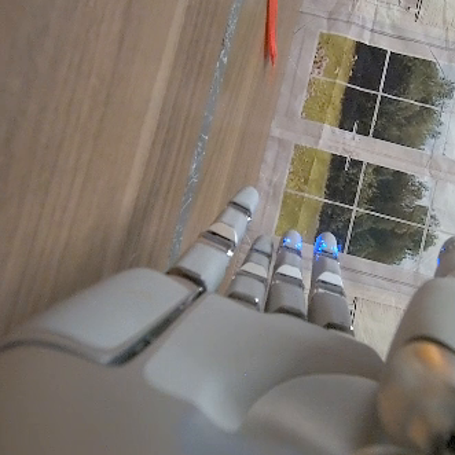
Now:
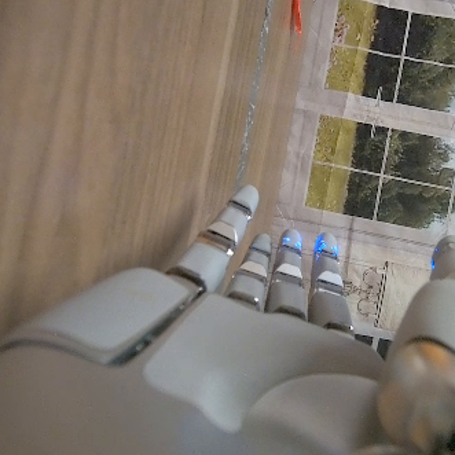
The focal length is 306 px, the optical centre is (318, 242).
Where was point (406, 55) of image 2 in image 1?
[383, 92]
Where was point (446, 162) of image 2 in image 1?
[419, 200]
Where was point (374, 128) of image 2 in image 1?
[349, 161]
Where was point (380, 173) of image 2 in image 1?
[353, 206]
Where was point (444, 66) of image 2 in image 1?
[420, 105]
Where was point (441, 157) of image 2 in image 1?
[415, 194]
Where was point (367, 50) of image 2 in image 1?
[345, 84]
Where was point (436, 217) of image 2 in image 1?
[408, 254]
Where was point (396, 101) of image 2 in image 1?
[372, 135]
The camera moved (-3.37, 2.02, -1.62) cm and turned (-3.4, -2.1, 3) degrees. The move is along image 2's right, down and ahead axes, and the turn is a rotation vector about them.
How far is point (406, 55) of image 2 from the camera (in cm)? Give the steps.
Same point in image 1: (383, 92)
Lens distortion: small, but non-square pixels can throw off triangulation
Depth ≈ 53.2 cm
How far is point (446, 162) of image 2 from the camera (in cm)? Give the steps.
Same point in image 1: (419, 200)
Lens distortion: small, but non-square pixels can throw off triangulation
Depth ≈ 53.6 cm
